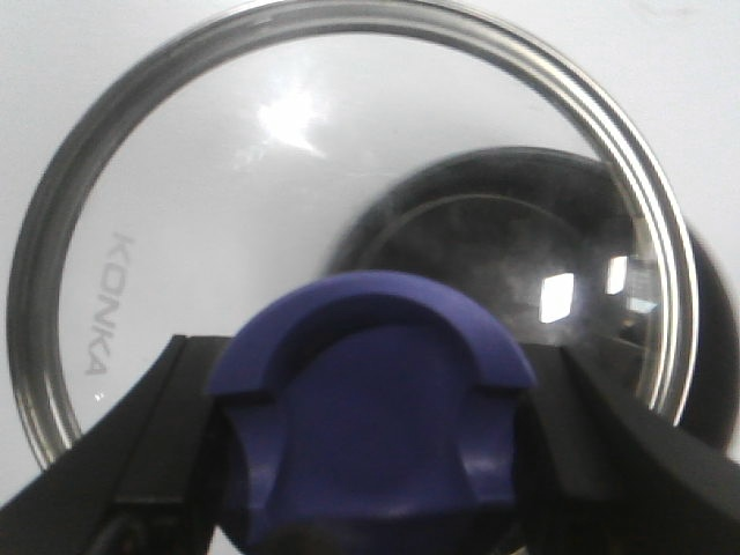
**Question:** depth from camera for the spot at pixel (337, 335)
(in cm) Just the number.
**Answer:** 9.7

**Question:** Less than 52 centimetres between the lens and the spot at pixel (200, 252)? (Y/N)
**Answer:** Y.

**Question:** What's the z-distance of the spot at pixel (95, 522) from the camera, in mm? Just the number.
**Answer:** 69

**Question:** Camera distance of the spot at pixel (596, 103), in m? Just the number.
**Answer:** 0.197

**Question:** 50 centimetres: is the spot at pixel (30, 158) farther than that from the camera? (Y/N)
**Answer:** N.

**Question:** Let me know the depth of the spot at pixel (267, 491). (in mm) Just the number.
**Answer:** 90

